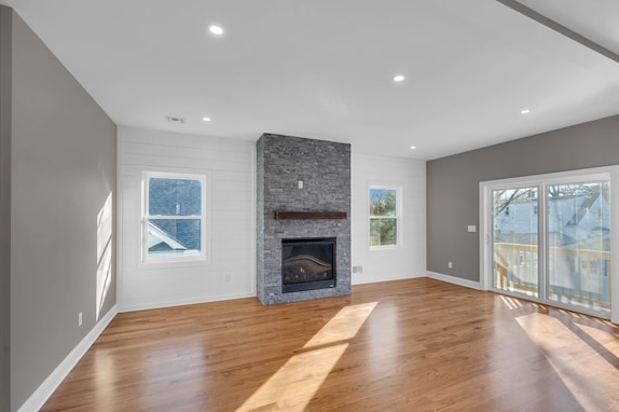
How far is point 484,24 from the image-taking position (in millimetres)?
1855

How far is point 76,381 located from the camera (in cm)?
256

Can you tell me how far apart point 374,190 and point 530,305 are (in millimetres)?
3264

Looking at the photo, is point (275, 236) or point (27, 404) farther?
point (275, 236)

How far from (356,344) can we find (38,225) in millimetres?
2936

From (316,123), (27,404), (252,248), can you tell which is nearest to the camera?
(27,404)

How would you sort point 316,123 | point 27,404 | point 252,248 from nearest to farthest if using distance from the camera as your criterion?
1. point 27,404
2. point 316,123
3. point 252,248

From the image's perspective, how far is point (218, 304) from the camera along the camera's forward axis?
4655mm

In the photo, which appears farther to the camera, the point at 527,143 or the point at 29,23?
the point at 527,143

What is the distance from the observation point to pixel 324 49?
239 centimetres

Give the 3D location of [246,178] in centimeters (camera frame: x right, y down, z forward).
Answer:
(-104, -45, 509)

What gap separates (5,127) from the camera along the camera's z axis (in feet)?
6.33

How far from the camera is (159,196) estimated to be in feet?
15.4

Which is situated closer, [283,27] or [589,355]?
[283,27]

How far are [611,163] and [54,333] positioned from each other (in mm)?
6264

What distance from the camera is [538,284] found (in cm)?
458

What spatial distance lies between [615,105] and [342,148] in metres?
3.51

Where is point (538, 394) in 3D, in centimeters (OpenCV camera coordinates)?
(176, 144, 221)

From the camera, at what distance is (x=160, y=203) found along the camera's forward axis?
185 inches

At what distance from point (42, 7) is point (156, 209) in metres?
3.05

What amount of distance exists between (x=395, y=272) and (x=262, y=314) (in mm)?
3253

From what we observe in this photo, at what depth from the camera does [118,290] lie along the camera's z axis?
4377 mm

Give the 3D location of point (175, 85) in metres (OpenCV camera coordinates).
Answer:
(-1.33, -1.19, 3.09)
